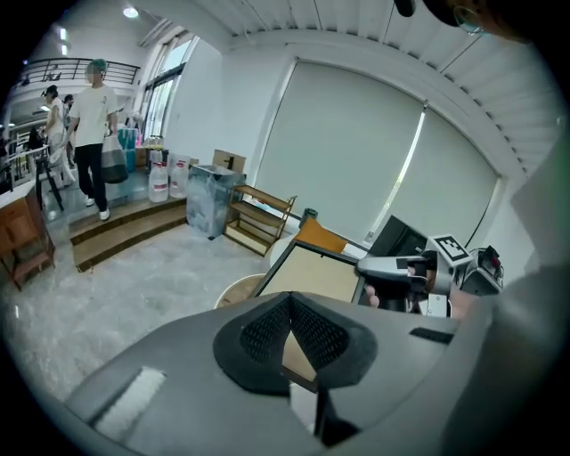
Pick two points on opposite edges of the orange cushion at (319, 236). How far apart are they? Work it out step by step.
Actual size ~ 51.3 cm
Edges: (302, 227), (343, 248)
Size in the image = sqrt((343 - 302)**2 + (248 - 227)**2) = 46 px
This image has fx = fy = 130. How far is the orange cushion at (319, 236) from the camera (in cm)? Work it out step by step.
Depth = focal length * actual size / size in the image = 130 * 51.3 / 46 = 145.0 cm
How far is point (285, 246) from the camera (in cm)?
140.4
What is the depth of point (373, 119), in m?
1.136
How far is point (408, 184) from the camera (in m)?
1.230
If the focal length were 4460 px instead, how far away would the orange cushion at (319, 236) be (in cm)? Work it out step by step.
Depth = focal length * actual size / size in the image = 4460 * 51.3 / 46 = 4973.9 cm
